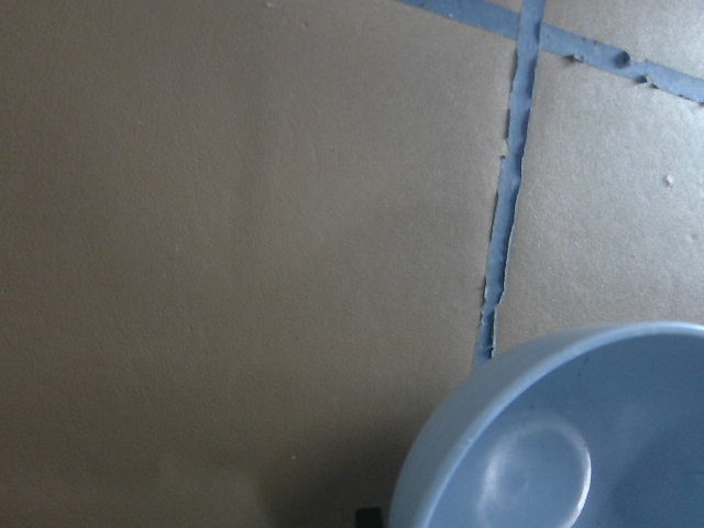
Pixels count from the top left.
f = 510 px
**Question:** Let me know the depth of the spot at (443, 94). [centimetres] Number only.
**Answer:** 17.9

**Question:** Let me know the depth of the spot at (659, 488). [centimetres] Number only.
**Answer:** 18.0

**Question:** Let me know the depth of the spot at (351, 333). [centimetres] Number only.
**Answer:** 17.2

**Question:** Let me know the depth of the spot at (123, 482). [centimetres] Number only.
**Answer:** 15.1

**Question:** Let me know the depth of the spot at (441, 349). [centimetres] Number only.
**Answer:** 18.5

**Question:** Let me know the depth of the spot at (254, 161). [centimetres] Number only.
**Answer:** 15.8

